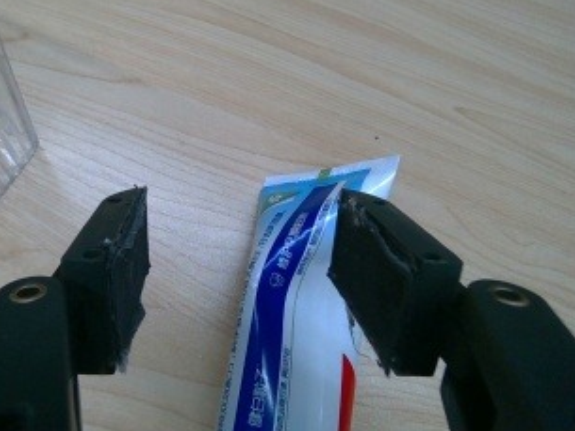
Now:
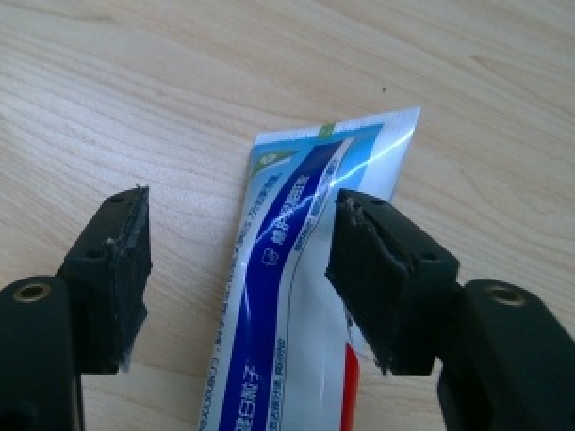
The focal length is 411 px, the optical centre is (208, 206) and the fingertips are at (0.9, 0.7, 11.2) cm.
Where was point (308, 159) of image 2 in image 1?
[308, 198]
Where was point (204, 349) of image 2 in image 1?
[221, 361]
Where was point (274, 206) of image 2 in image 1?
[279, 237]
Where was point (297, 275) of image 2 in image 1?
[300, 294]
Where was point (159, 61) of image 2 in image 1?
[181, 116]
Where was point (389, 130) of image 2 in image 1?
[374, 175]
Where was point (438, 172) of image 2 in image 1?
[426, 209]
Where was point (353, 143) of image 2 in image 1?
[345, 186]
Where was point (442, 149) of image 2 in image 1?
[429, 189]
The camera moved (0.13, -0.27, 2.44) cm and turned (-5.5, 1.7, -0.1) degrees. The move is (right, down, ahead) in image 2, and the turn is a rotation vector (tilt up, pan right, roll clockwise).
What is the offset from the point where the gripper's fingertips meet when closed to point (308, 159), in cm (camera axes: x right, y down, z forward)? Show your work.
Match in image 1: (308, 198)
Lens distortion: small
Corrected for the turn = (308, 198) rotated by (5.5, -1.7, 0.1) degrees = (296, 159)
Disparity in x = 296 - 308 = -12 px
Pixels from centre = 296 - 208 = 88 px
Depth = (focal length * move right - pixels from centre * move ahead) / disparity = (411 * 0.13 - 88 * 2.44) / (-12) = (53.43 - 214.72) / (-12) = -161.29 / (-12) = 13.4 cm
Right of the camera = (x - centre x) * depth / focal length = (308 - 208) * 13.4 / 411 = 3.3 cm
Down from the camera = (y - centre y) * depth / focal length = (159 - 206) * 13.4 / 411 = -1.5 cm
Offset = (right, down, depth) - fingertips = (3.3, -1.5, 13.4) - (0.9, 0.7, 11.2) = (2.4, -2.2, 2.2) cm
Between the fingers? no
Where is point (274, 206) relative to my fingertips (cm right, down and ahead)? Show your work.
Match in image 1: (279, 237)
Lens distortion: small
Corrected for the turn = (279, 237) rotated by (5.5, -1.7, 0.1) degrees = (266, 198)
Disparity in x = 266 - 274 = -8 px, too small to triangulate
Depth by eye: about 11.7 cm
Right of the camera = (x - centre x) * depth / focal length = (274 - 208) * 11.7 / 411 = 1.9 cm
Down from the camera = (y - centre y) * depth / focal length = (206 - 206) * 11.7 / 411 = 0.0 cm
Offset = (right, down, depth) - fingertips = (1.9, 0.0, 11.7) - (0.9, 0.7, 11.2) = (1.0, -0.7, 0.5) cm
Between the fingers? maybe
